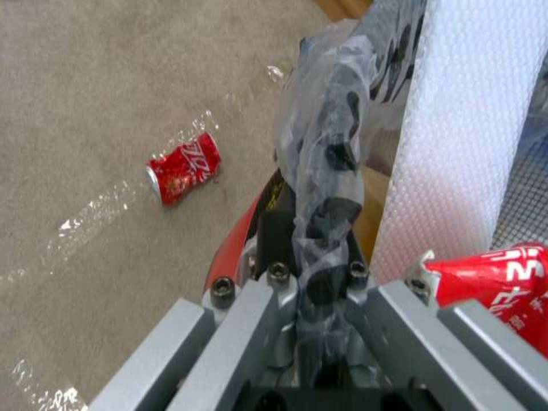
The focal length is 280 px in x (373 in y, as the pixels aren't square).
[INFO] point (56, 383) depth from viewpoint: 14.8 in
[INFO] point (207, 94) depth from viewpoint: 23.7 in
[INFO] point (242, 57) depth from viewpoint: 26.2 in
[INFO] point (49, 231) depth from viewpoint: 17.1 in
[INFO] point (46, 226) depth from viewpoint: 17.1 in
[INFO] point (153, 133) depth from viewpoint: 21.1 in
